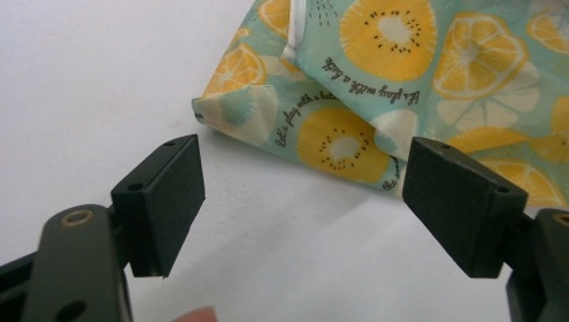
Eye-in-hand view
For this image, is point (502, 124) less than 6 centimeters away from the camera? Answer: No
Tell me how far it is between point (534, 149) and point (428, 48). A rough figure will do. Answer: I'd say 7 centimeters.
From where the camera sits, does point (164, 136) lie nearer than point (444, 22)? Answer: No
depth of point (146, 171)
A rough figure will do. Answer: That's 8 centimeters.
